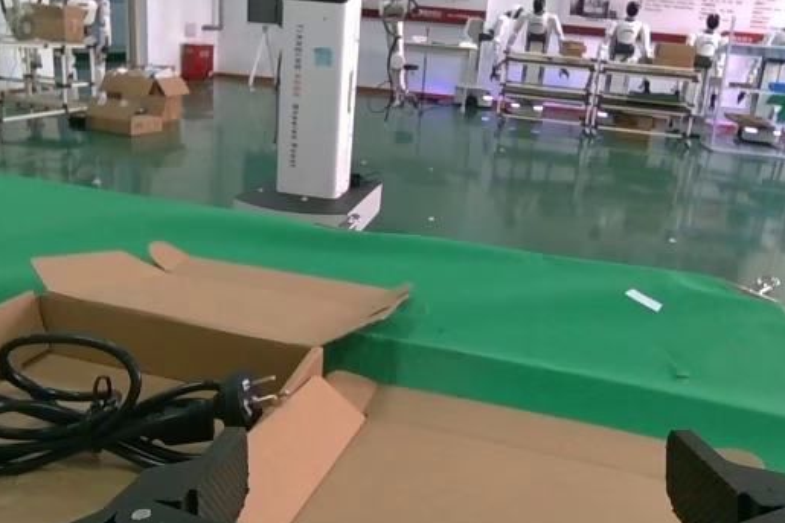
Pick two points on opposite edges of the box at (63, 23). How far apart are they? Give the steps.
True size ≈ 37.6 cm
Edges: (32, 21), (82, 25)
Apparent size = √((82 - 32)² + (25 - 21)²) = 50 px
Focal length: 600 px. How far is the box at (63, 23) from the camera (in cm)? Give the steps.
Distance from the camera = focal length · true size / apparent size = 600 · 37.6 / 50 = 451.2 cm
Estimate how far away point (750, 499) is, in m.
0.115
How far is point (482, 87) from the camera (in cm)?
633.0
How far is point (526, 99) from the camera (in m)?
6.068
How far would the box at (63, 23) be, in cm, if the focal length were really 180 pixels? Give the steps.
Distance from the camera = focal length · true size / apparent size = 180 · 37.6 / 50 = 135.4 cm
